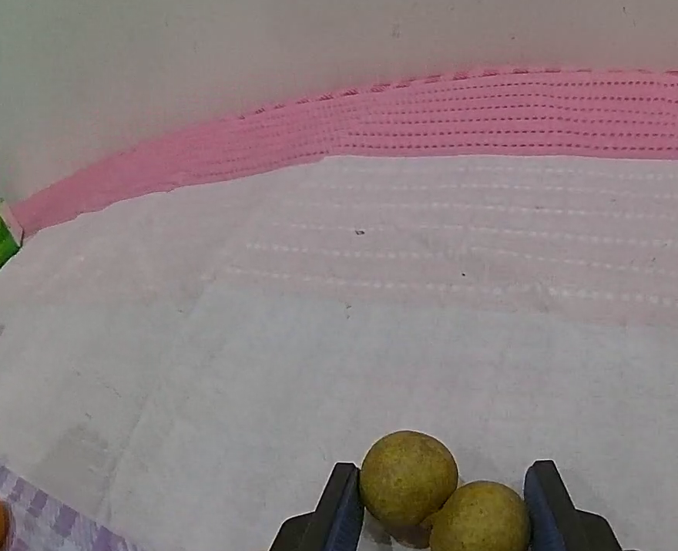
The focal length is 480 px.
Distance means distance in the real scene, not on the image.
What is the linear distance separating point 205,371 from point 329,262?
75 millimetres

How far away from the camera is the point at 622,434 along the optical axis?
4.43 inches

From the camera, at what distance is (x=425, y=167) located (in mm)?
266

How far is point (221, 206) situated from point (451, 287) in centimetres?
18.6

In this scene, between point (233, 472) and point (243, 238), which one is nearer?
point (233, 472)

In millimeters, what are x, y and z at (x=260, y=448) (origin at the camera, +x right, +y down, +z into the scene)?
(-29, 57, 153)

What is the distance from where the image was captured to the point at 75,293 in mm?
307

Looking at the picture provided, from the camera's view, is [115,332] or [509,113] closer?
[115,332]

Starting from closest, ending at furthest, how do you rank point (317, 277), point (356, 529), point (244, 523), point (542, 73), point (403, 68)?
1. point (356, 529)
2. point (244, 523)
3. point (317, 277)
4. point (542, 73)
5. point (403, 68)

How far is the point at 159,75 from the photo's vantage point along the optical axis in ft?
1.611

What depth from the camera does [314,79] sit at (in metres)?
0.439

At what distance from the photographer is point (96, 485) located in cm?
16.6

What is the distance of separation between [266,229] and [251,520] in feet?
0.549

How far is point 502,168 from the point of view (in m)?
0.243

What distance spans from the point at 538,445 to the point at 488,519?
41mm

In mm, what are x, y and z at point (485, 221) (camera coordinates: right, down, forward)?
(66, -26, 210)

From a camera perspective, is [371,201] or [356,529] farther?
[371,201]

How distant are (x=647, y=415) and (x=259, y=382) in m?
0.137

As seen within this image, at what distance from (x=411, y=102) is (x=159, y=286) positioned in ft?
0.755

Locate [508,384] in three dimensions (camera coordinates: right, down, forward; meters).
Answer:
(0.053, 0.034, 0.140)

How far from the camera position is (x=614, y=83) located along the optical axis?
294 mm

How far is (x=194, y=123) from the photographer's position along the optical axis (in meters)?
0.522

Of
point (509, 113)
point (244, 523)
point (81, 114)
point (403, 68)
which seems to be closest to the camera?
point (244, 523)
